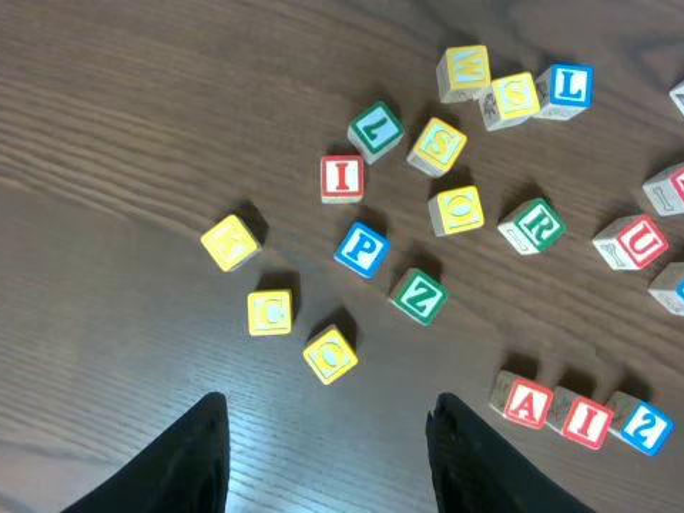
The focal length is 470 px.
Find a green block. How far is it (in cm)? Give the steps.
Pixel: (418, 297)
Opposite edges: (400, 282), (438, 310)
Apparent size = √((438 − 400)² + (310 − 282)²) = 47 px
Actual size ≈ 3.4 cm
Depth = focal length × actual size / apparent size = 470 × 3.4 / 47 = 34.0 cm
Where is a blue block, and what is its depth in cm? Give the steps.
Pixel: (361, 251)
Opposite edges: (351, 268), (374, 232)
Apparent size = √((374 − 351)² + (268 − 232)²) = 43 px
Actual size ≈ 3.0 cm
Depth = focal length × actual size / apparent size = 470 × 3.0 / 43 = 32.8 cm
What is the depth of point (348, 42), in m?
0.365
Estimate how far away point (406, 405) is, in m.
0.358
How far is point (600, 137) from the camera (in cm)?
36.5
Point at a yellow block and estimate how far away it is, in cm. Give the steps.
Pixel: (270, 301)
Opposite edges: (248, 313), (291, 313)
Apparent size = 291 − 248 = 43 px
Actual size ≈ 3.0 cm
Depth = focal length × actual size / apparent size = 470 × 3.0 / 43 = 32.8 cm
